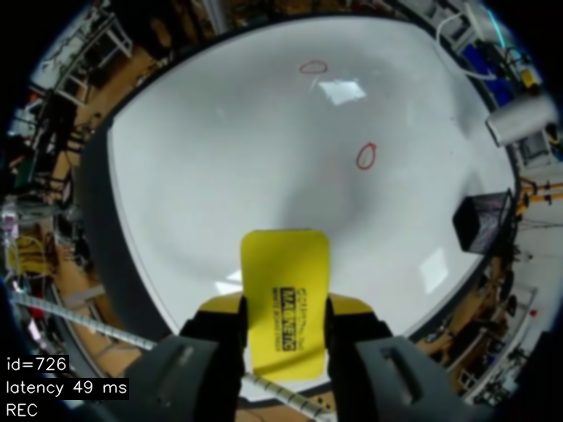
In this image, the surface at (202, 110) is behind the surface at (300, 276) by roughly 4.5 inches.
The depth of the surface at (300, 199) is 8.0 inches.
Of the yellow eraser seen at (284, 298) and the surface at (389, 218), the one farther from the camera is the surface at (389, 218).
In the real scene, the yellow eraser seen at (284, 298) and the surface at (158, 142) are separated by 10.3 inches, point to point.
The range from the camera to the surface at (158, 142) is 8.1 inches.
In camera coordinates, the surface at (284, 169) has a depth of 8.0 inches.
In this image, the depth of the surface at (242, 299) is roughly 3.5 inches.
